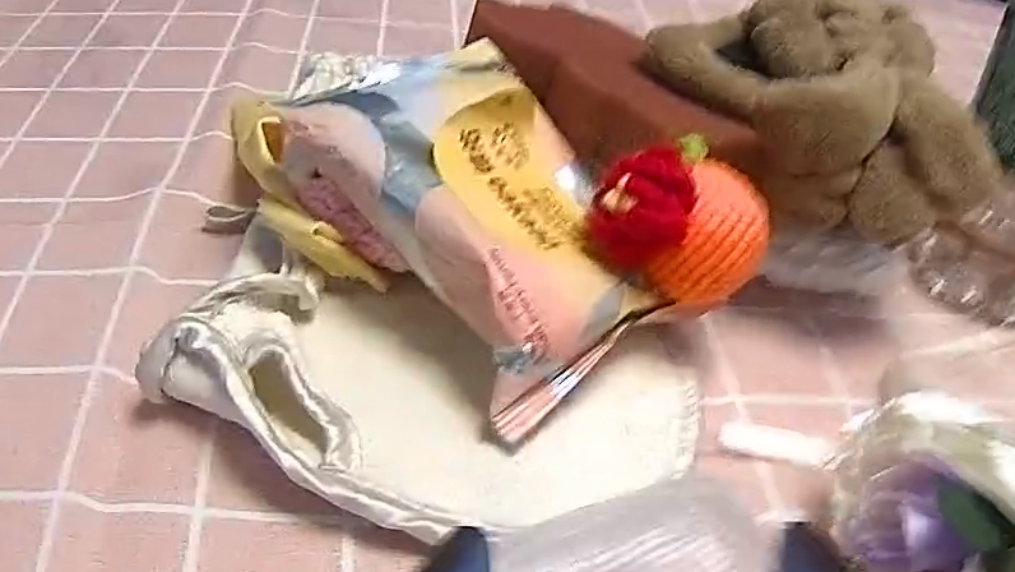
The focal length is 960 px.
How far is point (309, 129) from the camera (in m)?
0.282
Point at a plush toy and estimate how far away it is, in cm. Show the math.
Pixel: (673, 218)
Edges: (606, 172), (759, 264)
Apparent size = sqrt((759 - 606)^2 + (264 - 172)^2) = 179 px
Actual size ≈ 5.4 cm
Distance from the camera = focal length * actual size / apparent size = 960 * 5.4 / 179 = 29.0 cm
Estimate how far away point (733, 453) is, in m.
0.279
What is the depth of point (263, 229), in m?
0.308
